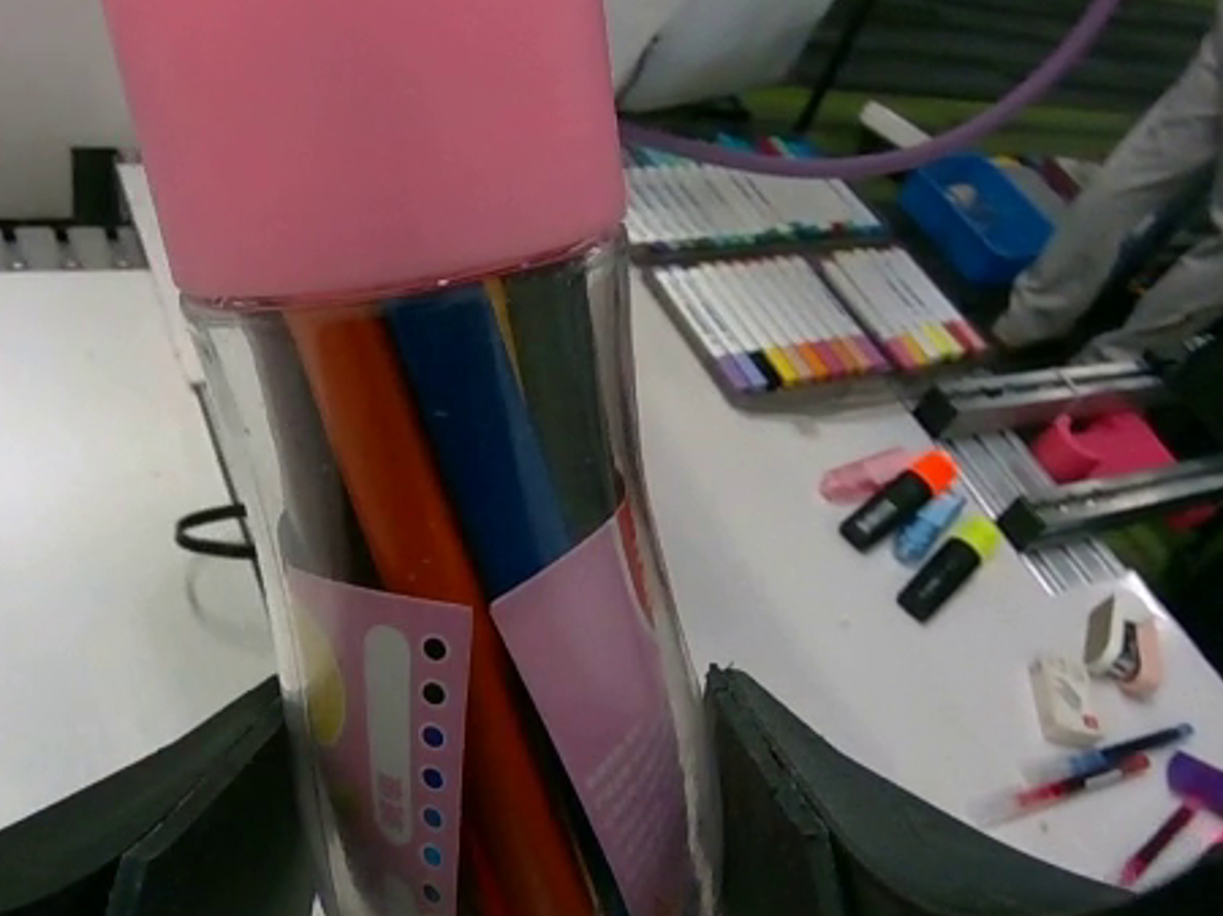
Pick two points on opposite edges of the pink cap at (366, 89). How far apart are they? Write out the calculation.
Actual span ≈ 3.9 cm
Opposite edges: (133, 115), (606, 63)
Apparent span = sqrt((606 - 133)^2 + (115 - 63)^2) = 476 px
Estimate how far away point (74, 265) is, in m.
0.645
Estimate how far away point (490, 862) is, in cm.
10.8
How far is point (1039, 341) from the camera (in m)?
2.639
